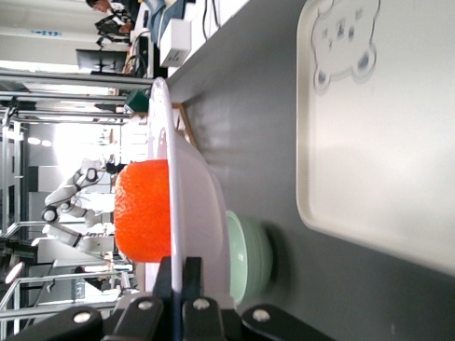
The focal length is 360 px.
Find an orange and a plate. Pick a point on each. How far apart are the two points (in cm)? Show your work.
Orange: pixel (142, 211), depth ≈ 18.5 cm
Plate: pixel (200, 193), depth ≈ 17.3 cm
Gap in the image plane ≈ 3.2 cm
Depth gap = 18.5 - 17.3 = 1.2 cm
Total distance = sqrt(gap in the image plane^2 + depth gap^2) = sqrt(3.2^2 + 1.2^2) = 3.4 cm
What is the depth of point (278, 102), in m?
0.52
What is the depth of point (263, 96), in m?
0.57
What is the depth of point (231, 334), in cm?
11.0
